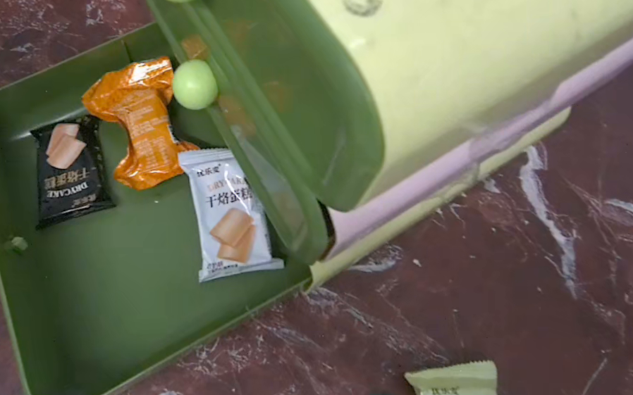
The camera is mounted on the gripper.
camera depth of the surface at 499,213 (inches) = 14.4
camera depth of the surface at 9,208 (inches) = 10.9
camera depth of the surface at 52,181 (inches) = 11.7
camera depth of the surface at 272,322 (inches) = 12.4
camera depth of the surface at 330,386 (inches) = 12.1
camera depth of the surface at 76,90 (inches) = 12.5
